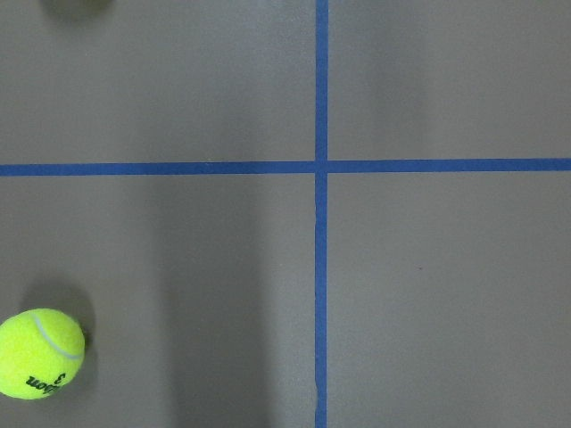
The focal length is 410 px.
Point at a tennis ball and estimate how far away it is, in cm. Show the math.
Pixel: (42, 342)
Opposite edges: (42, 308), (42, 397)
Size in pixels = 397 - 308 = 89 px
Real size: about 6.6 cm
Distance = focal length * real size / size in pixels = 410 * 6.6 / 89 = 30.4 cm
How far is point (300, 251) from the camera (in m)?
0.345
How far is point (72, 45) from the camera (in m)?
0.347
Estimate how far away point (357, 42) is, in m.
0.333
